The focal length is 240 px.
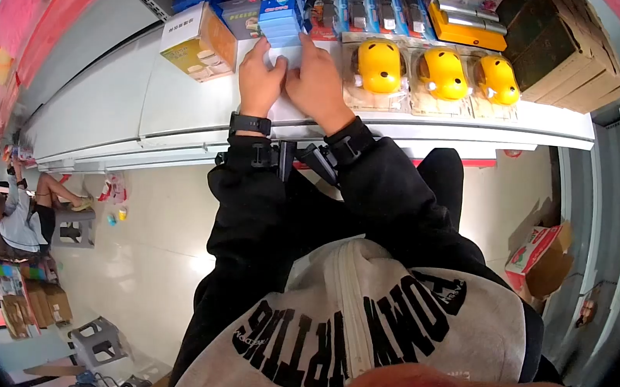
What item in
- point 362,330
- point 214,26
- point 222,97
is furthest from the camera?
point 222,97

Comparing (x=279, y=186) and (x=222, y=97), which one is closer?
(x=279, y=186)

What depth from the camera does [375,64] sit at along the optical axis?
0.30 meters

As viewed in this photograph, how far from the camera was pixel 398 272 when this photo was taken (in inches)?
10.45

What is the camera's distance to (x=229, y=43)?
0.36 metres

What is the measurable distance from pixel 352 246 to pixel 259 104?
242mm

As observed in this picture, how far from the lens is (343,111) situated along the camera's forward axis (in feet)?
1.06

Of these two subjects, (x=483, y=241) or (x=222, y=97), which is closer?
(x=222, y=97)

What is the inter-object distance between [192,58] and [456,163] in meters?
0.73

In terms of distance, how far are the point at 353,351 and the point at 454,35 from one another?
19.58 inches

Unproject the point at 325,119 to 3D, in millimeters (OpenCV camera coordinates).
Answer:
(22, -103, 320)

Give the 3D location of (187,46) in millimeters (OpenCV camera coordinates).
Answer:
(-191, -222, 280)

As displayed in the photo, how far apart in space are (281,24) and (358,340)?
0.42 m

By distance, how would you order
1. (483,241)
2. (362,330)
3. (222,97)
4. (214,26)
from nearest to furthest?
(362,330), (214,26), (222,97), (483,241)

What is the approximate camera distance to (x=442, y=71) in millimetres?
282

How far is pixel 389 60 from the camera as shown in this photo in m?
0.29

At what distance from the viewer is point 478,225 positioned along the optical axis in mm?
927

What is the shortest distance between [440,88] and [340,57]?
7.08 inches

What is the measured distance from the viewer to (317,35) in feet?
1.20

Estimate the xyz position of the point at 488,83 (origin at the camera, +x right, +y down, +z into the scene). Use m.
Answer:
(0.305, -0.175, 0.284)

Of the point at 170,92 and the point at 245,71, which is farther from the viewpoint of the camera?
the point at 170,92

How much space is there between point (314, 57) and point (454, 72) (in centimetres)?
21.8

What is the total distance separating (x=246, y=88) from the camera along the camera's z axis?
0.33 meters
